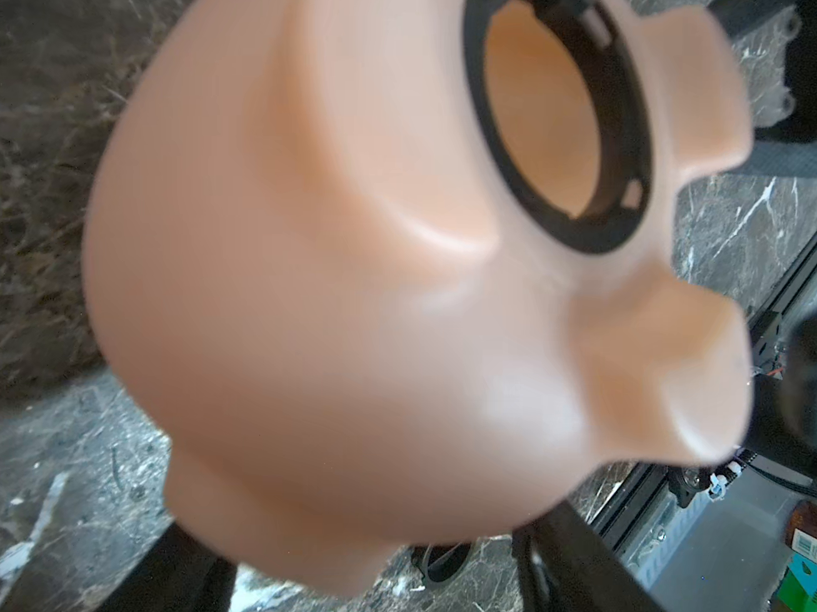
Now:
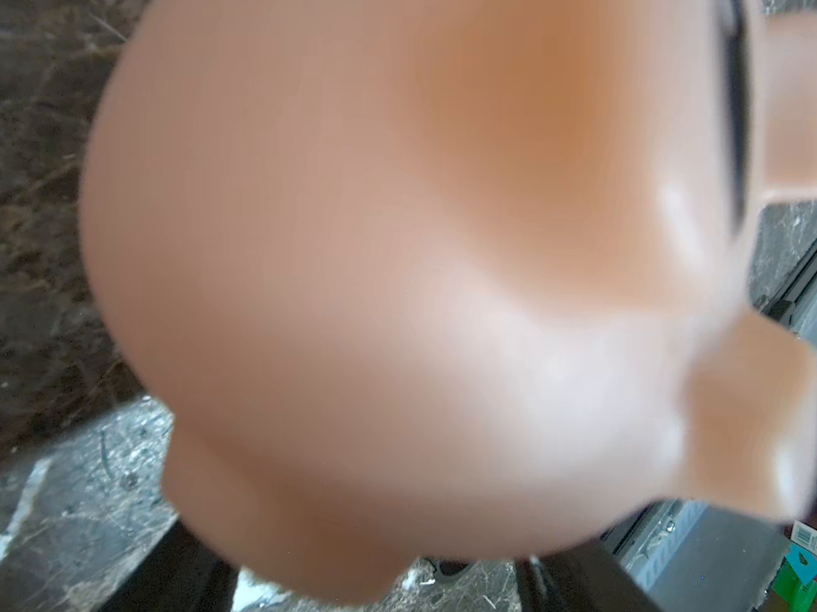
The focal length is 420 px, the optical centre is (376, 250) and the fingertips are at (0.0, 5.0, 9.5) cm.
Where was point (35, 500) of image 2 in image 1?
[55, 510]
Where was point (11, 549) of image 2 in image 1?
[33, 555]
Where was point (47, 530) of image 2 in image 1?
[64, 537]
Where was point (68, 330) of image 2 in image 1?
[84, 358]
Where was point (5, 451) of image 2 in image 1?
[29, 467]
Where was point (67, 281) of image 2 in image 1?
[83, 316]
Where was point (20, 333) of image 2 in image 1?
[43, 363]
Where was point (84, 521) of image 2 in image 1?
[97, 529]
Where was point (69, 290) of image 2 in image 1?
[84, 323]
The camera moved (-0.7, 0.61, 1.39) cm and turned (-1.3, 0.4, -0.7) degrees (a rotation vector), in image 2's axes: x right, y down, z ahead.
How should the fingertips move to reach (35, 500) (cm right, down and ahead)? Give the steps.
In image 1: (55, 510)
Lens distortion: small, but non-square pixels can throw off triangulation
Depth: about 10.3 cm
Right of the camera: about -8.4 cm
Down from the camera: about 5.8 cm
Offset = (right, down, depth) - fingertips = (-8.4, 5.8, 10.3) - (0.0, 5.0, 9.5) = (-8.4, 0.8, 0.8) cm
If I closed now, would that point be between the fingertips? no
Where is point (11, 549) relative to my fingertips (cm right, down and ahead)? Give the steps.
In image 1: (33, 555)
Lens distortion: small
Without the rotation = (33, 555) rotated by (1.3, -0.4, 0.7) degrees = (30, 538)
Shift in x = 30 - 11 = 19 px
Pixels from centre = 30 - 376 = -346 px
Depth = (focal length * move right - pixels from centre * move ahead) / shift = (420 * (-0.7) - (-346) * 1.39) / 19 = (-294 - (-480.94)) / 19 = 186.94 / 19 = 9.8 cm
Right of the camera: about -8.6 cm
Down from the camera: about 6.6 cm
Offset = (right, down, depth) - fingertips = (-8.6, 6.6, 9.8) - (0.0, 5.0, 9.5) = (-8.6, 1.6, 0.3) cm
If I closed now, would that point be between the fingertips? no
